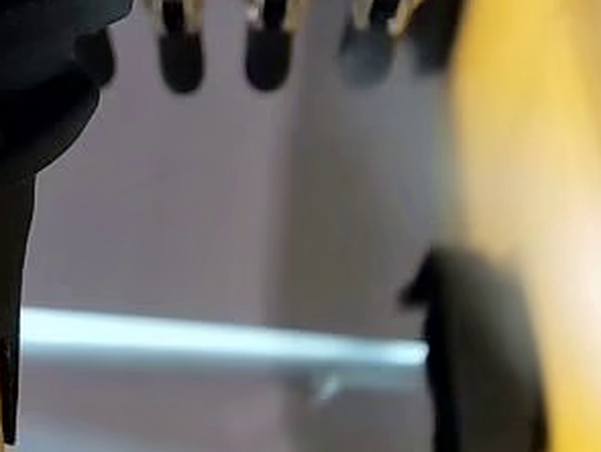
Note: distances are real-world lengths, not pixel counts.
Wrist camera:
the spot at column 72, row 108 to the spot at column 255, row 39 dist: 11.6 centimetres.
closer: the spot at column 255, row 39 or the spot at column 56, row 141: The spot at column 56, row 141.
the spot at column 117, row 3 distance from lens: 7.0 centimetres.
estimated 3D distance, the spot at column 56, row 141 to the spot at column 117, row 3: 1.9 centimetres.
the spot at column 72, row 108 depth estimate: 6.7 centimetres.
